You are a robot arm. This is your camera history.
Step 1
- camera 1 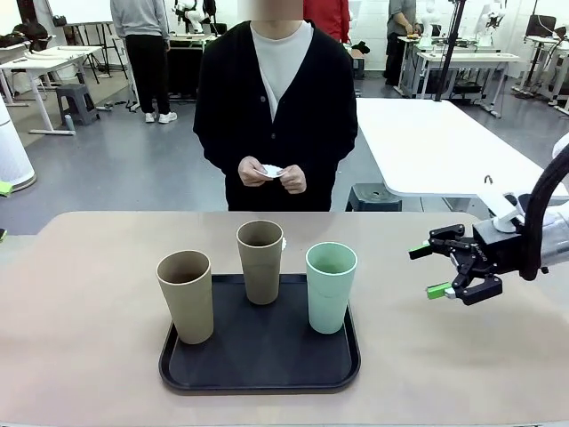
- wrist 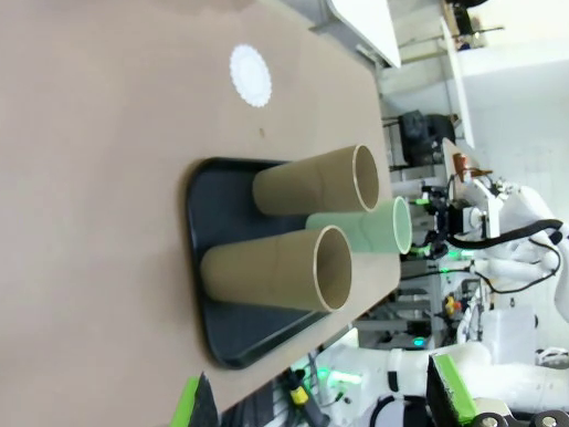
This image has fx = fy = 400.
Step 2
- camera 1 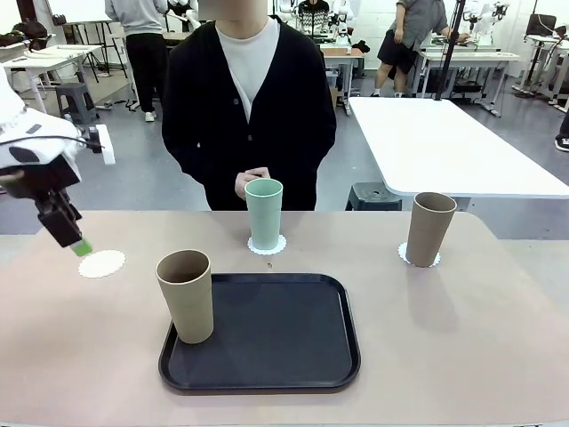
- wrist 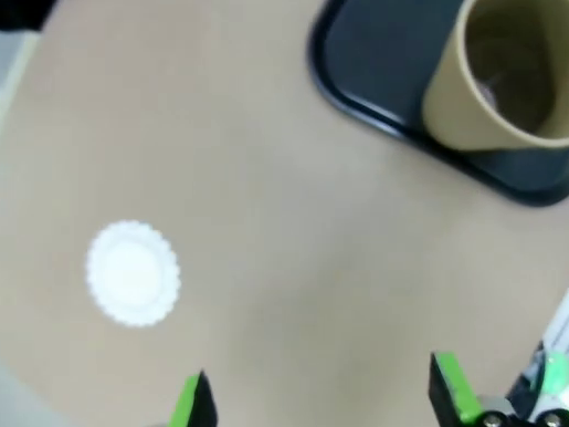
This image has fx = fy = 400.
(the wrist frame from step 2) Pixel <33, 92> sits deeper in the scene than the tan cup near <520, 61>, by 0.080 m.
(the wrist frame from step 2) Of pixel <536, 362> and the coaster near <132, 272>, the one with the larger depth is pixel <536, 362>.
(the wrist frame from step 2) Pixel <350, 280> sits 0.324 m from the camera.
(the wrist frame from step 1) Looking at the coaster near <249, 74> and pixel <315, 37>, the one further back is pixel <315, 37>.
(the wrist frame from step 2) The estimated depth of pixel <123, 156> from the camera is 0.347 m.
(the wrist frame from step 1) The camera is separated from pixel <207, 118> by 0.492 m.
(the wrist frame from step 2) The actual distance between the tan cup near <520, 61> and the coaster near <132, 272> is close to 0.392 m.
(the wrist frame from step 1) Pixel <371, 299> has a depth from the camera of 0.878 m.
